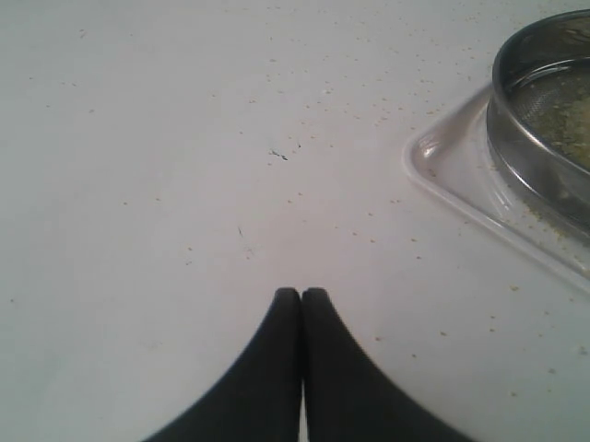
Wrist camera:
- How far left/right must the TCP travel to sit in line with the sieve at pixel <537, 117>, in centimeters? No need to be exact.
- 17 cm right, more or less.
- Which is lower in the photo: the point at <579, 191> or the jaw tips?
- The jaw tips are lower in the photo.
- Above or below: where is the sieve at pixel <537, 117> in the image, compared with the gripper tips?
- In the image, the sieve at pixel <537, 117> is above the gripper tips.
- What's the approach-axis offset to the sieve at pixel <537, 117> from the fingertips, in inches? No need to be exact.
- 9 in ahead.
